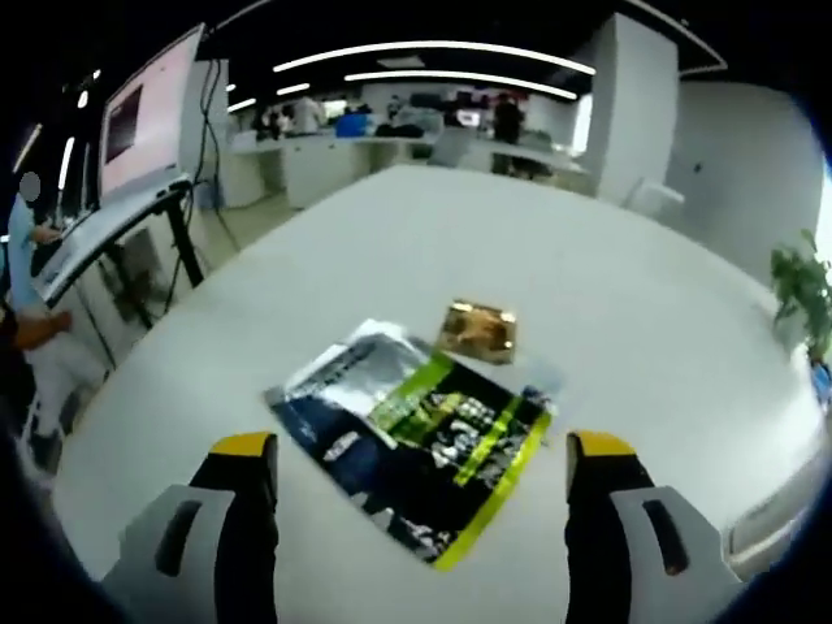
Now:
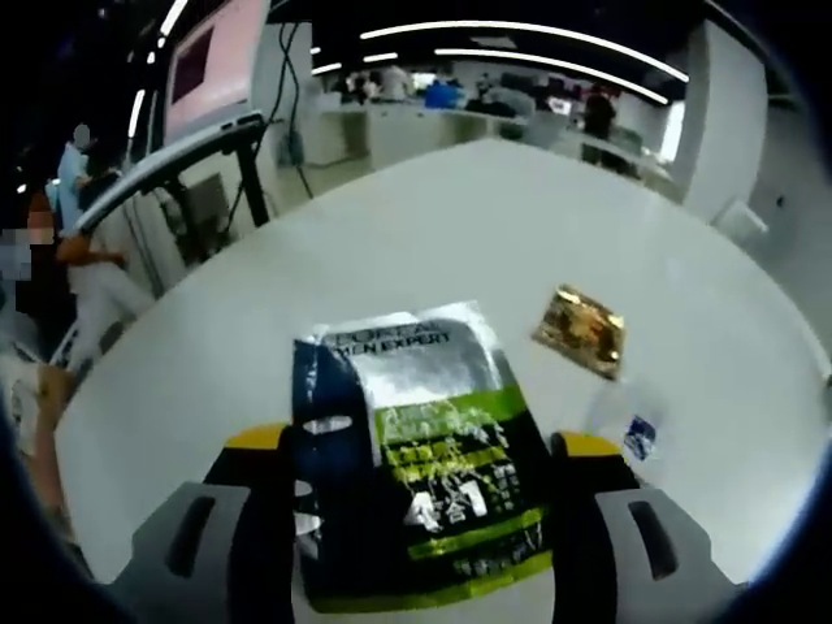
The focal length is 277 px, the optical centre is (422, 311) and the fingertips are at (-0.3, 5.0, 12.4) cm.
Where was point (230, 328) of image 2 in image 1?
[194, 381]
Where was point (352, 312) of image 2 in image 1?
[296, 351]
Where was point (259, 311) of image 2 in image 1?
[215, 363]
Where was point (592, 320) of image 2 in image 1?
[484, 321]
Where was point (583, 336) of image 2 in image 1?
[476, 335]
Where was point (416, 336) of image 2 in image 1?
[355, 357]
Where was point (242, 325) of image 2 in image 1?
[204, 377]
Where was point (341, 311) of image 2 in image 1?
[285, 351]
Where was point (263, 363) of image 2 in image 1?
[229, 406]
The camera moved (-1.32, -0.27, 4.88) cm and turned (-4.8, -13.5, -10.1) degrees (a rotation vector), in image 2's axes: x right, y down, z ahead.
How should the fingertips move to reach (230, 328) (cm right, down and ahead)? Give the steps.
In image 1: (194, 381)
Lens distortion: too large to triangulate
Depth ≈ 16.5 cm
Right of the camera ≈ -13.8 cm
Down from the camera ≈ 1.2 cm
Offset = (right, down, depth) − fingertips = (-13.8, 1.2, 16.5) − (-0.3, 5.0, 12.4) = (-13.5, -3.8, 4.1) cm
Between the fingers? no
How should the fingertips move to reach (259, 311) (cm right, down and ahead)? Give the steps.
In image 1: (215, 363)
Lens distortion: too large to triangulate
Depth ≈ 17.8 cm
Right of the camera ≈ -11.9 cm
Down from the camera ≈ 0.0 cm
Offset = (right, down, depth) − fingertips = (-11.9, 0.0, 17.8) − (-0.3, 5.0, 12.4) = (-11.6, -5.0, 5.4) cm
Between the fingers? no
